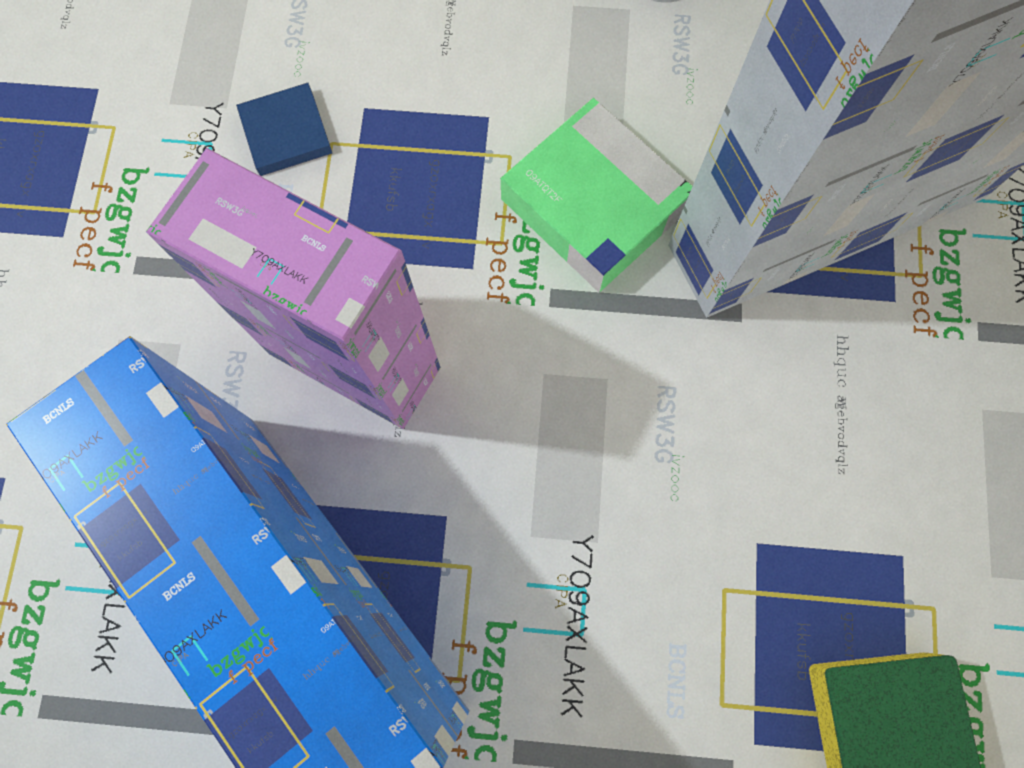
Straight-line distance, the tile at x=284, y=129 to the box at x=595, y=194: 197 millimeters.
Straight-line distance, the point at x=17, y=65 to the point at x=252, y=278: 353 millimeters.
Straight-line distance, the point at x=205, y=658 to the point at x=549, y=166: 322 millimeters.
